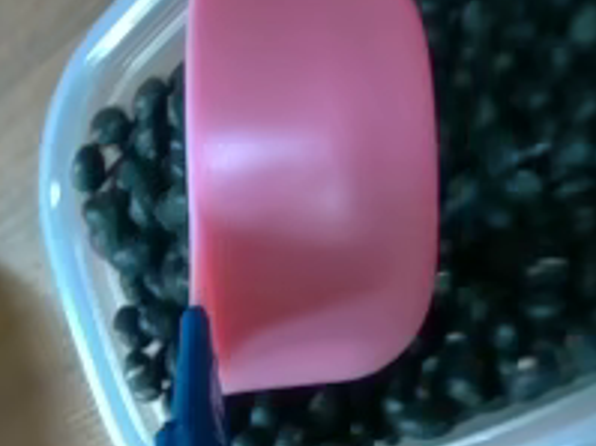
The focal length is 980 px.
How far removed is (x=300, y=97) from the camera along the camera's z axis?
0.425 ft

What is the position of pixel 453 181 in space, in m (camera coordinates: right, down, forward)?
(0.032, -0.008, 0.208)

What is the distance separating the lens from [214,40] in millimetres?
131

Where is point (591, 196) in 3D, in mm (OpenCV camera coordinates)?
(55, -5, 191)

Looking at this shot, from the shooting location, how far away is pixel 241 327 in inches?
5.13

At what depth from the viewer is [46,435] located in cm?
32.6

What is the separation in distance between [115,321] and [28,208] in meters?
0.137

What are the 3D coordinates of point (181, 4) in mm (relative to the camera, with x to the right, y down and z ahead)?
(-24, -44, 200)

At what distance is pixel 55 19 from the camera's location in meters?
0.323

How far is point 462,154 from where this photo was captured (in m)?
0.209

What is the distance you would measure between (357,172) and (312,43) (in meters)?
0.019

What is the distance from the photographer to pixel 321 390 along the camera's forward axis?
20.0 centimetres

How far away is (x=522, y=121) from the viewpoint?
0.666 feet

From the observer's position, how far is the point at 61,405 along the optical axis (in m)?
0.321

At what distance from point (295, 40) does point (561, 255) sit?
3.21 inches
